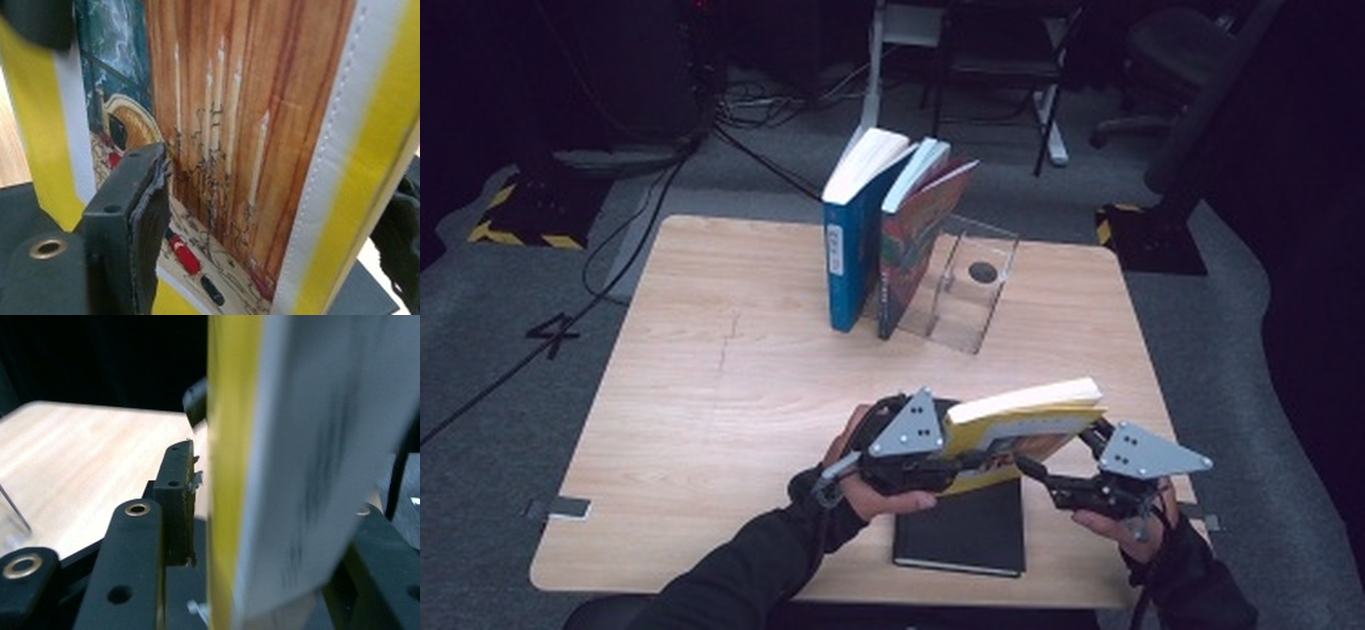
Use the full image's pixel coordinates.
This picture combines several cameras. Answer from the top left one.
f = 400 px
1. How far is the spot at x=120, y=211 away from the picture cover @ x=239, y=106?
1.3 inches
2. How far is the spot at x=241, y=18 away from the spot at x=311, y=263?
2.2 inches
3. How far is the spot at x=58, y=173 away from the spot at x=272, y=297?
4.4 inches
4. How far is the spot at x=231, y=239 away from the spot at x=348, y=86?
2.3 inches
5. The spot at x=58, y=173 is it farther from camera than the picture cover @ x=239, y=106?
yes
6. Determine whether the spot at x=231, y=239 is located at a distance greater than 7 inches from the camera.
no
